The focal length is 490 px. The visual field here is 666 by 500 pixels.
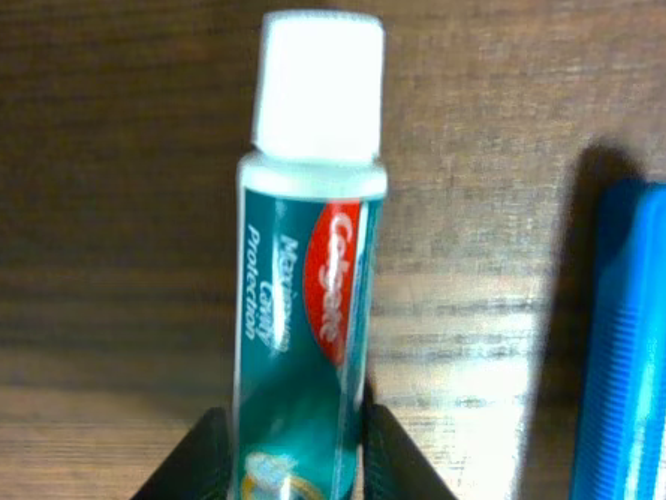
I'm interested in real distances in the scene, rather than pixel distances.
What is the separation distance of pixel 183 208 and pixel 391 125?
0.041 metres

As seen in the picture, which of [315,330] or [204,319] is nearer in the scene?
[315,330]

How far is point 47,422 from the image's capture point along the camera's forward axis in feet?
0.333

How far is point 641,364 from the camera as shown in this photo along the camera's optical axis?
0.085 metres

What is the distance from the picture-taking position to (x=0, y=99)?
83mm

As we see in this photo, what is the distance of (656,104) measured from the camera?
8.6cm

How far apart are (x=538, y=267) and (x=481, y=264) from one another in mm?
10

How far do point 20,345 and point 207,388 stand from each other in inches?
1.62

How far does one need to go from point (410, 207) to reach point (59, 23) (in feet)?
0.230

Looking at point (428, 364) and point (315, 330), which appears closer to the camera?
point (315, 330)

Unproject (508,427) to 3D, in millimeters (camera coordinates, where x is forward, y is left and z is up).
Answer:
(103, -36, -36)

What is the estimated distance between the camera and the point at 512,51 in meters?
0.083

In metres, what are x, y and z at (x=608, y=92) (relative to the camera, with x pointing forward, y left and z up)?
(0.085, -0.045, 0.026)

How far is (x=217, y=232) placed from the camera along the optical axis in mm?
91

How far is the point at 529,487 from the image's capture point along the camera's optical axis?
10.7cm

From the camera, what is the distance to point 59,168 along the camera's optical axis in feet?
0.284

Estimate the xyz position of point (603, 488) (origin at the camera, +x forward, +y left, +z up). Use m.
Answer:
(0.091, -0.048, -0.043)

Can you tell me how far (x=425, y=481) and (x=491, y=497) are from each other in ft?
0.169

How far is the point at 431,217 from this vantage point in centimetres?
9.1

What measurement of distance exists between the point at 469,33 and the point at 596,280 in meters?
0.048
